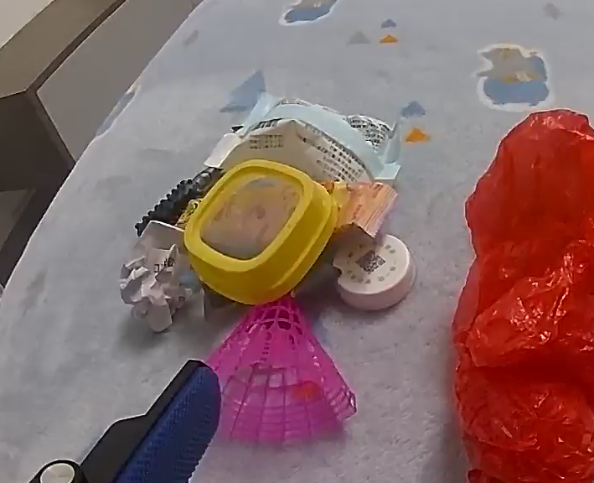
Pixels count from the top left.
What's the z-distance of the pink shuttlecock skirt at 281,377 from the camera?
19.5 cm
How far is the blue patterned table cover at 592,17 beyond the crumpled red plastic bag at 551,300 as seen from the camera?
22.1 cm
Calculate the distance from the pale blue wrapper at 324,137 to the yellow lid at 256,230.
6.9 cm
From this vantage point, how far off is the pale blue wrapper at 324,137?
27.2 cm
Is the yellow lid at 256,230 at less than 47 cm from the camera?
yes
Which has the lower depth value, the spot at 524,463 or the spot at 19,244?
the spot at 524,463
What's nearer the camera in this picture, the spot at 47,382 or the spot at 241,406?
the spot at 241,406
